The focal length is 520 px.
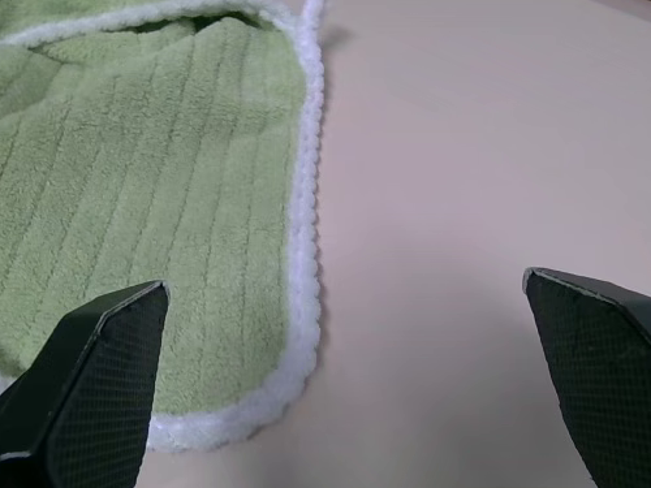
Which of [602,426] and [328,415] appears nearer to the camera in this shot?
[602,426]

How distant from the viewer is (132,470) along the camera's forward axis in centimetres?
7.7

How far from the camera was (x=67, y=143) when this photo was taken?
0.177 m

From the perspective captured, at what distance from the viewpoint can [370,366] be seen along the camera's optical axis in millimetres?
144

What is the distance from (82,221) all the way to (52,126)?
4.4cm

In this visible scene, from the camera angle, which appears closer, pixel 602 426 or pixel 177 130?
pixel 602 426

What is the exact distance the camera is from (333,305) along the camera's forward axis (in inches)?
6.14

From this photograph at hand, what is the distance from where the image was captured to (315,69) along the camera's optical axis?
0.228 m

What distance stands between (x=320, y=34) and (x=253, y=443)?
19.7 cm

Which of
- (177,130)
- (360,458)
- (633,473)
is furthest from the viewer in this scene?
(177,130)

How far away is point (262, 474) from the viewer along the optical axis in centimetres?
12.8

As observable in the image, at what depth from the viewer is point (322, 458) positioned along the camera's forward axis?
0.429ft

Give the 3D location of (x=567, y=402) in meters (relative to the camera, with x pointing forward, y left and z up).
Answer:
(0.088, -0.041, -0.027)

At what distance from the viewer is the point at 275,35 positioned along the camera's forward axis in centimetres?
24.7

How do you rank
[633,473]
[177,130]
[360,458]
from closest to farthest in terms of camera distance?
1. [633,473]
2. [360,458]
3. [177,130]

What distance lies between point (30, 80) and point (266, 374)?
0.162 m

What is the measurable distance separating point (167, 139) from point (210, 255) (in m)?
0.054

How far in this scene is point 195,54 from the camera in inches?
8.76

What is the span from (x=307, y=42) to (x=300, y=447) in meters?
0.183

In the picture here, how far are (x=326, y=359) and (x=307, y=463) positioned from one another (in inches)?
1.15

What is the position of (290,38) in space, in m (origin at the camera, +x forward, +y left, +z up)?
(0.247, 0.017, 0.098)

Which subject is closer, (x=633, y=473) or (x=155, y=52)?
(x=633, y=473)

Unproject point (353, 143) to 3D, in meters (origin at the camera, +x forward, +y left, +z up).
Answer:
(0.204, -0.011, 0.039)
